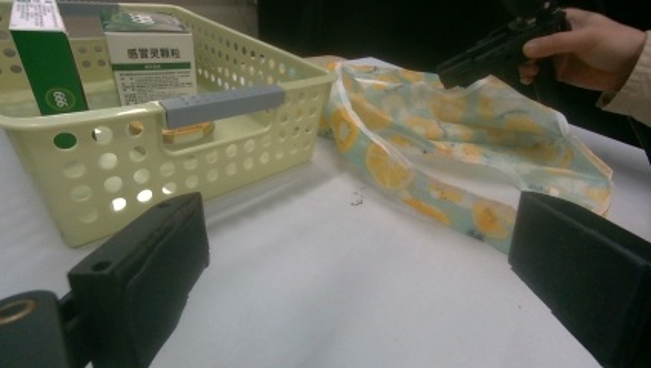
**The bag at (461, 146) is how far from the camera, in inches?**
14.6 in

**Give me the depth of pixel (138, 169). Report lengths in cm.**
18.9 cm

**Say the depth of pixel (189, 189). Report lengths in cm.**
22.4 cm

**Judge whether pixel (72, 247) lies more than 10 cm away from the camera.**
Yes

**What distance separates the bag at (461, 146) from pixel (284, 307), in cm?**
27.9 cm

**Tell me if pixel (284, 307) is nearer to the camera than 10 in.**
Yes

